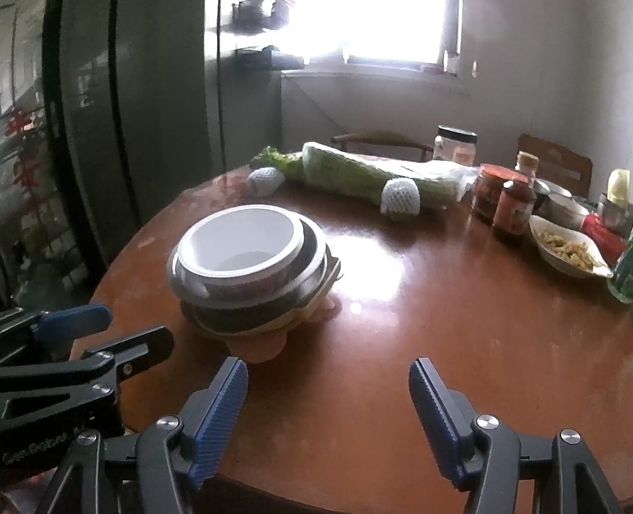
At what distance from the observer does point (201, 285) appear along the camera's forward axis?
22.3cm

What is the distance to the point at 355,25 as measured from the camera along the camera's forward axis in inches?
47.54

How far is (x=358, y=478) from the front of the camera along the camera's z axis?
0.162 metres

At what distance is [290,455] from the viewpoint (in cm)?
17.8

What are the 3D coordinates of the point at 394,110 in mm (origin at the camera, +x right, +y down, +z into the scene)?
(365, -721, 1310)

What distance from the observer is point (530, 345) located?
0.825 feet

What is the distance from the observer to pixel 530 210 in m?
0.392

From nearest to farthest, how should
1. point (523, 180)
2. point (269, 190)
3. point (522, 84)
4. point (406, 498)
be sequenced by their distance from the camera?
point (406, 498) < point (523, 180) < point (269, 190) < point (522, 84)

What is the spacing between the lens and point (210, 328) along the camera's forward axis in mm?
231

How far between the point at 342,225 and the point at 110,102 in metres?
1.191

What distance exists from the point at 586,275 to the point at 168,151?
1.249m

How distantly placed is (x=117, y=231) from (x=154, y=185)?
454 millimetres

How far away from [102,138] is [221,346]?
132.4 centimetres

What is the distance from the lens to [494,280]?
346 millimetres

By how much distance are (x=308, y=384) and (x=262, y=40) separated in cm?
134.9

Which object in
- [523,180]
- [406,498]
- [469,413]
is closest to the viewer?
[469,413]

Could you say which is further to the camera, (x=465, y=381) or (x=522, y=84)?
(x=522, y=84)

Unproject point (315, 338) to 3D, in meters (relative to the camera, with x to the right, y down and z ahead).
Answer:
(-0.001, 0.075, 0.271)

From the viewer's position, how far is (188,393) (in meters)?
0.215

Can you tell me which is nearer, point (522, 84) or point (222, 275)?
point (222, 275)

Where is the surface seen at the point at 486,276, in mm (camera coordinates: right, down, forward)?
(225, 22, 353)

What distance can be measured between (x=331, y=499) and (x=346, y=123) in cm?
150.6
